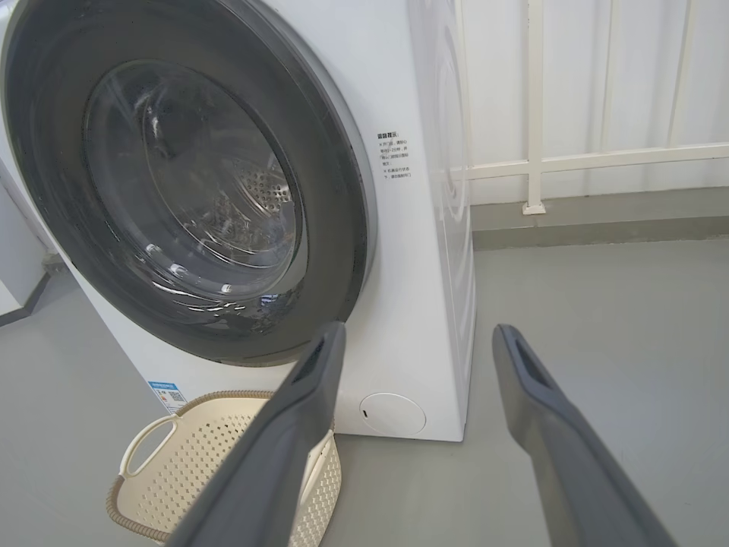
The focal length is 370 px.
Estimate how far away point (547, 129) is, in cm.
110.5
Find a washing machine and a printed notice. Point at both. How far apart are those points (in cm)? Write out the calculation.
Washing machine: pixel (223, 134), depth ~ 44.6 cm
Printed notice: pixel (392, 145), depth ~ 37.3 cm
Gap across the image ~ 21.2 cm
Depth gap = 44.6 - 37.3 = 7.3 cm
Distance = sqrt(gap across the image**2 + depth gap**2) = sqrt(21.2**2 + 7.3**2) = 22.4 cm
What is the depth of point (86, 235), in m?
0.50
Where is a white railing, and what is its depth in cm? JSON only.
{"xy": [534, 165], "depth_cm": 113.7}
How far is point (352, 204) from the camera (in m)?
0.37
